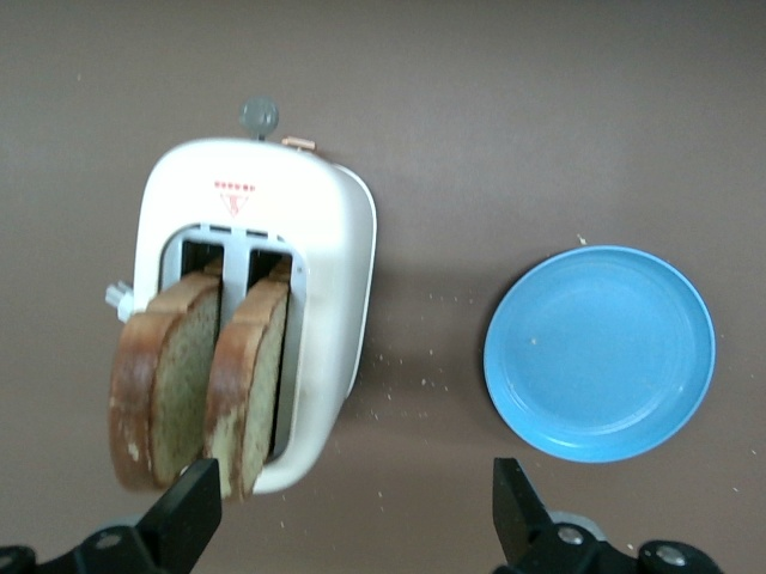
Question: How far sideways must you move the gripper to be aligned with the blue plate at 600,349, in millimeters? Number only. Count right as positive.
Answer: 205

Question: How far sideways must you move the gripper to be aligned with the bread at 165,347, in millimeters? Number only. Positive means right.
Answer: -94

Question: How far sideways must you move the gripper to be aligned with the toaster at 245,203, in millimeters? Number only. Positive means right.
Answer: -70

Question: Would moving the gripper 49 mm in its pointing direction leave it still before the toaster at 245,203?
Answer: yep

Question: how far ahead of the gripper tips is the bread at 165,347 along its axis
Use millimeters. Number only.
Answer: 56

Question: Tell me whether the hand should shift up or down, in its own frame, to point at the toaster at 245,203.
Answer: up

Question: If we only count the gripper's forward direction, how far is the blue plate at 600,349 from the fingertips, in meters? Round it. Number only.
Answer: 0.26

